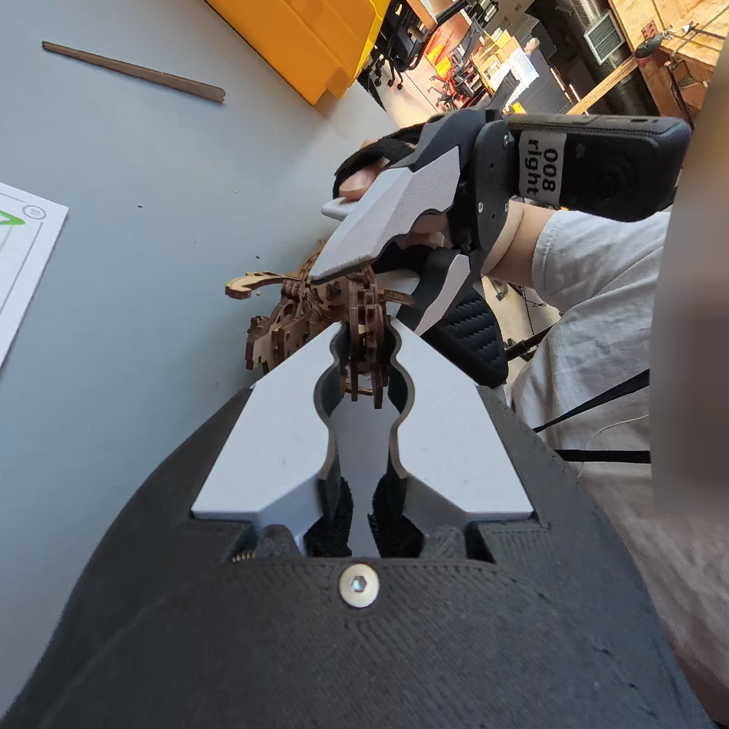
The thin wooden stick at (134, 72) has a depth from the camera of 199 mm.
The point at (338, 112) has a depth from the camera of 396 mm.
The point at (560, 352) has a depth from the camera of 386 mm.
The point at (402, 338) has a depth from the camera of 116 mm.
The point at (408, 96) has a depth from the camera of 4027 mm.
The point at (491, 363) has a depth from the camera of 320 mm.
The estimated depth of the point at (34, 195) from the camera is 137 mm.
Seen from the camera, the point at (476, 426) lies at a depth of 82 mm.
